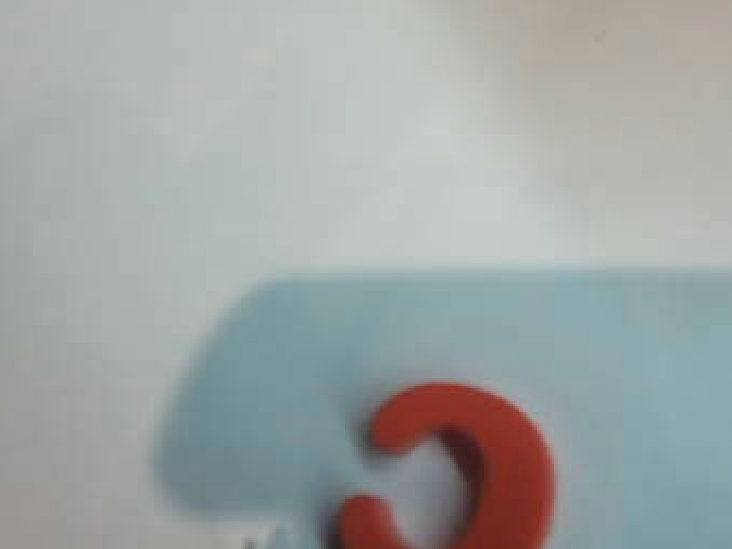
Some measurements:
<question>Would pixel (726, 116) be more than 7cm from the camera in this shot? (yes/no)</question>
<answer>Yes</answer>
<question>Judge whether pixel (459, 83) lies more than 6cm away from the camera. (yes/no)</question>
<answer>Yes</answer>
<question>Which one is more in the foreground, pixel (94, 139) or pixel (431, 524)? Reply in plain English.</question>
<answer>Closer: pixel (431, 524)</answer>
